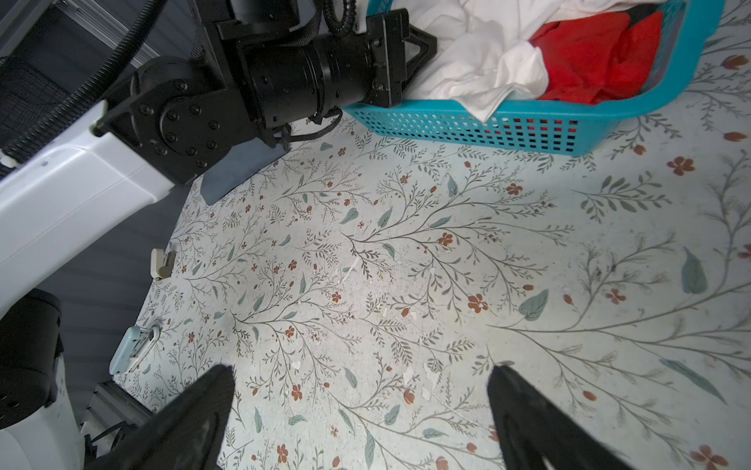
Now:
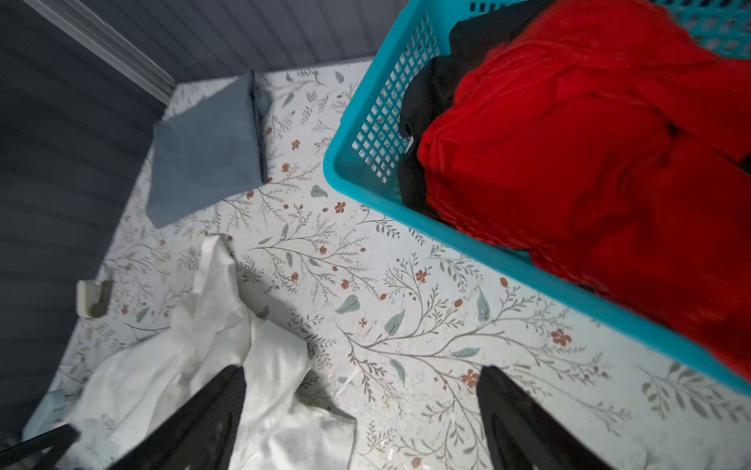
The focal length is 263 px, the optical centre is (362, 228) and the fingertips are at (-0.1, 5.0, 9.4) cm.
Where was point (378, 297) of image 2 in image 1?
[372, 204]
